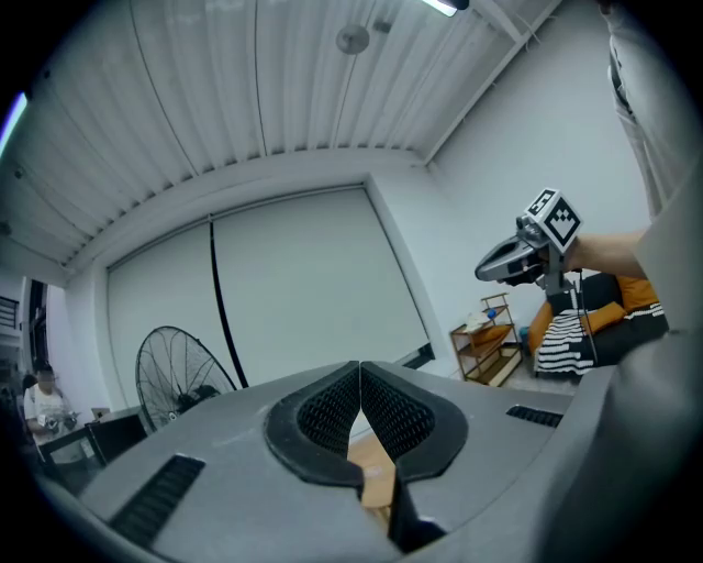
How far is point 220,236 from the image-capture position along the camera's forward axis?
4.201 ft

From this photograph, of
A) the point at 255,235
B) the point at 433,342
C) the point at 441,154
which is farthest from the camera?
the point at 441,154

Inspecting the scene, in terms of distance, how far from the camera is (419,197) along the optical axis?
1.781m

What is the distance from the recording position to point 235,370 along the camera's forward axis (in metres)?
1.081

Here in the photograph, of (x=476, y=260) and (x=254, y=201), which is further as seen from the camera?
(x=476, y=260)

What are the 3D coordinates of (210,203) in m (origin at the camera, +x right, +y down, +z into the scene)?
(-1.364, -0.725, 1.179)

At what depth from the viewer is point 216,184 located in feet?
3.722

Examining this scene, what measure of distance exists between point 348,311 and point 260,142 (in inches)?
68.33

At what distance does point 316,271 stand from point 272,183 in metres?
0.949

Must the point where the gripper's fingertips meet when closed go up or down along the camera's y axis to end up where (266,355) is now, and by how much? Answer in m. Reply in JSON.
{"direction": "down", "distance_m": 0.549}

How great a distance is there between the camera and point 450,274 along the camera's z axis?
5.328 feet

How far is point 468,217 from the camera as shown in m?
1.783

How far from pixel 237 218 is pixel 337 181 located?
1.107 metres

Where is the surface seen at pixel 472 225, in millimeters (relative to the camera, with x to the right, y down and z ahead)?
(1455, -690, 1772)

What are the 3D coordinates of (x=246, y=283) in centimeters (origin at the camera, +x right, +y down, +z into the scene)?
(-93.3, 1.6, 126.9)

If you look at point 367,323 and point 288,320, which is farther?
point 367,323

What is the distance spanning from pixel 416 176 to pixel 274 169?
1695 millimetres

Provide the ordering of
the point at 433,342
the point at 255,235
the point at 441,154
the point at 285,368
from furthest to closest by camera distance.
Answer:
1. the point at 441,154
2. the point at 433,342
3. the point at 255,235
4. the point at 285,368

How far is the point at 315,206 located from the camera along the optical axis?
1611 millimetres

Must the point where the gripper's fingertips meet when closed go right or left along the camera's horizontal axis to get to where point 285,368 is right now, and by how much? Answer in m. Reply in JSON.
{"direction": "left", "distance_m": 0.584}

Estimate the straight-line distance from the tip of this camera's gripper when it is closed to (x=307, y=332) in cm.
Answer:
133.0

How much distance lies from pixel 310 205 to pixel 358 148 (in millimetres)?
877

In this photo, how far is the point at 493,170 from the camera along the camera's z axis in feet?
4.231

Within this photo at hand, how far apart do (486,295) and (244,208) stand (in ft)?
9.331

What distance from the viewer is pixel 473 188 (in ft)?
5.194

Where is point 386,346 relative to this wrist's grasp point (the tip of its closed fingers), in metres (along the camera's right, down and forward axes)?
(0.269, 0.555, 1.356)

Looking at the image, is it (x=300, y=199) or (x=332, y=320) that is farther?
(x=300, y=199)
